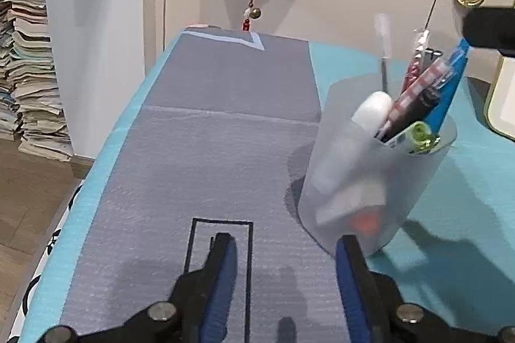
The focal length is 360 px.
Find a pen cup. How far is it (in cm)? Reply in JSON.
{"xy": [362, 186], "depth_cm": 18.1}
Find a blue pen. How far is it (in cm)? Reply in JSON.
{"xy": [458, 57], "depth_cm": 17.8}
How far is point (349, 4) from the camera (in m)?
0.623
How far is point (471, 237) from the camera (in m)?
0.251
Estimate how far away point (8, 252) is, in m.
0.630
